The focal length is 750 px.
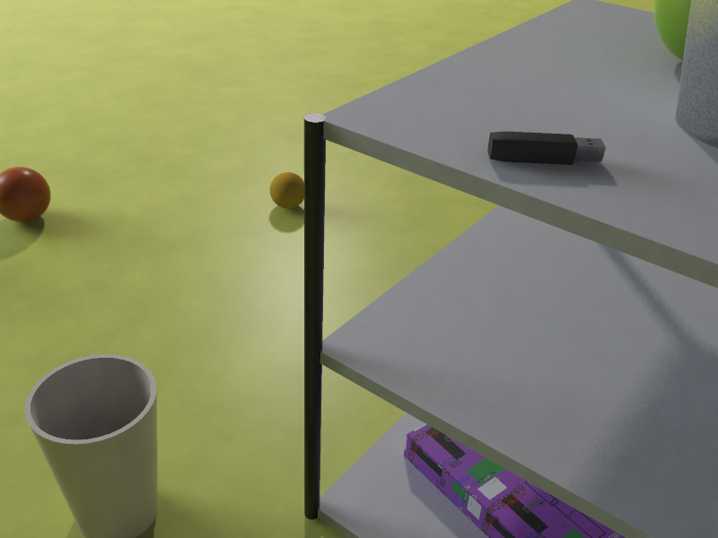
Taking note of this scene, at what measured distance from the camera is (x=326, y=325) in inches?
26.04

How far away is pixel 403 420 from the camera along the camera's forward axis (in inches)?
21.98

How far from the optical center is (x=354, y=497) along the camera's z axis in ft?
1.64

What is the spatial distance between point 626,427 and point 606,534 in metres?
0.12

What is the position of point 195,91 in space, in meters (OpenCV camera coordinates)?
(-0.239, -0.258, 1.089)

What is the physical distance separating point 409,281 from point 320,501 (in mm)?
159

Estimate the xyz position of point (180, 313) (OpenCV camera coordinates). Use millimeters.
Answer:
(-159, 40, 666)

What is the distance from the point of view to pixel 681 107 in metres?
0.34

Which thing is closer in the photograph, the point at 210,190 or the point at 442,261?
the point at 442,261

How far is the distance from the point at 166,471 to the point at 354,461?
13.2 centimetres

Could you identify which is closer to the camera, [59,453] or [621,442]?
[621,442]

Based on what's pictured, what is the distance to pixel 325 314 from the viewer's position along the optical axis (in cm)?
67.4

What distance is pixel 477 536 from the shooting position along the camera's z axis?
478mm

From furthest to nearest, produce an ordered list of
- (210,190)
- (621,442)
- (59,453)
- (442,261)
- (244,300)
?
(210,190), (244,300), (442,261), (59,453), (621,442)

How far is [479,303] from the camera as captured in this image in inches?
17.91

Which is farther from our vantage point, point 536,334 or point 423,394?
point 536,334

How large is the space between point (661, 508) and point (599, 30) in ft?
0.94

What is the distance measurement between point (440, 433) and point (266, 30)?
1008 mm

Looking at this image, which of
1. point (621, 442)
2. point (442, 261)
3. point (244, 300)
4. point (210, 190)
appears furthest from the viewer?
point (210, 190)

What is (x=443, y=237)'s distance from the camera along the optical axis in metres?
0.79

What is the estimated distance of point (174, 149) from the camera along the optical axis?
3.063 ft

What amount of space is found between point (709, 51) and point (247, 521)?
382 millimetres

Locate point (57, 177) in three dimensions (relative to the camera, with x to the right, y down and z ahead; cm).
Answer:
(-34.7, -10.5, 86.1)
